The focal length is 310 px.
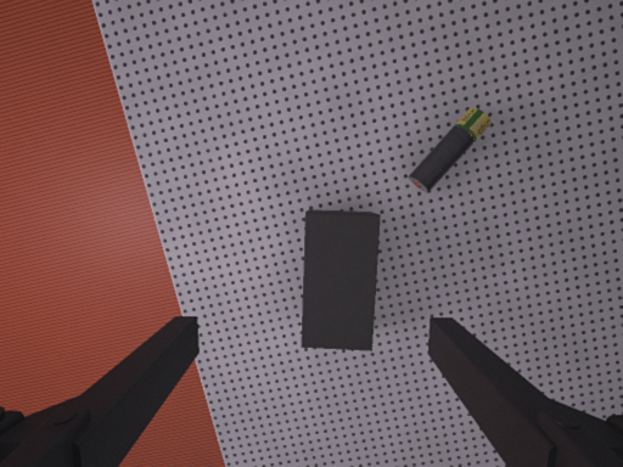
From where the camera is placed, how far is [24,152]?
0.960m

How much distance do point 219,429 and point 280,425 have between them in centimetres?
6.0

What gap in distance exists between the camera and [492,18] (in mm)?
242

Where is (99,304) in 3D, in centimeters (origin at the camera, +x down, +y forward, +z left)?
(23.7, 101.4, 70.6)

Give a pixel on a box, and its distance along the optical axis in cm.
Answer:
(340, 279), 22.9 cm

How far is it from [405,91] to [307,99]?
82 millimetres

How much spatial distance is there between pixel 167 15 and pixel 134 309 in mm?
991

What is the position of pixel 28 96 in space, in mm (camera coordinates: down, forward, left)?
(-421, 938, 870)

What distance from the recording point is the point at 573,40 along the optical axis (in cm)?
24.2

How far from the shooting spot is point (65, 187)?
969 mm

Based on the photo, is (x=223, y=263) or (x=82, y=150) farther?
(x=82, y=150)

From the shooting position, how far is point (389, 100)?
25.3 centimetres

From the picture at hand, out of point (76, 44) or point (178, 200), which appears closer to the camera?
point (178, 200)

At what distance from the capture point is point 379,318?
0.277m

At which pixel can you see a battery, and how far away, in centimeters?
[450, 148], 23.6 centimeters

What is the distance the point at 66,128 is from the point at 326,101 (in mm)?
1058

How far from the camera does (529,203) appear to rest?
10.19 inches

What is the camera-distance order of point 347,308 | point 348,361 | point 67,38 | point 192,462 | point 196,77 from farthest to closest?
point 192,462, point 67,38, point 348,361, point 196,77, point 347,308

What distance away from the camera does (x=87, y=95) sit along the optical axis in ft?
3.052
